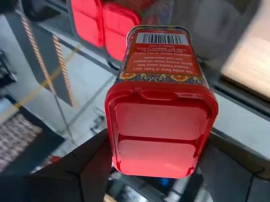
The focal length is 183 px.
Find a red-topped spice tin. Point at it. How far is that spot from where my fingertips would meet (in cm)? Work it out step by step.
Where the fingertips would meet: at (157, 134), depth: about 11.0 cm
Red-topped spice tin: at (159, 96), depth: about 6.7 cm
Forward = object depth - fingertip depth = 6.7 - 11.0 = -4.3 cm
Right of the fingertips: about -0.3 cm
Down from the fingertips: about -2.1 cm
Straight-line distance = sqrt(forward^2 + right^2 + down^2) = sqrt((-4.3)^2 + (-0.3)^2 + (-2.1)^2) = 4.8 cm
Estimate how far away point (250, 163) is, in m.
0.06
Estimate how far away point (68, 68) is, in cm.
225.8
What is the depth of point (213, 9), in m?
0.21
